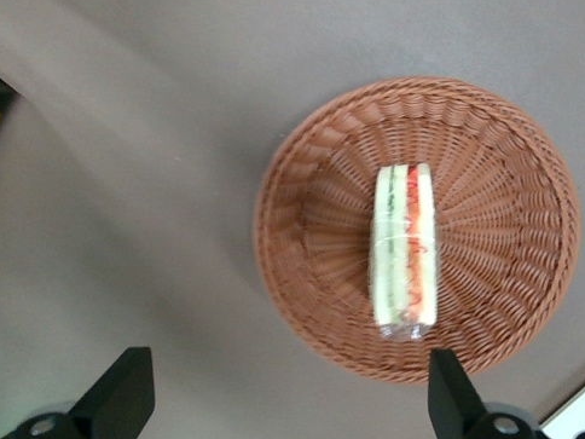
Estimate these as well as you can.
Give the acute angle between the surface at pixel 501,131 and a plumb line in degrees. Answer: 25
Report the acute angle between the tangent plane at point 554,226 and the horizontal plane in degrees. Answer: 62
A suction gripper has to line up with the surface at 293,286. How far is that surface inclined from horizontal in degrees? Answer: 56
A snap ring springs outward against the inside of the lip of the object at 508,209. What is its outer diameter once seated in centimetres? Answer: 27.3
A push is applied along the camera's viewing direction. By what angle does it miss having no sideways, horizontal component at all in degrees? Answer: 18
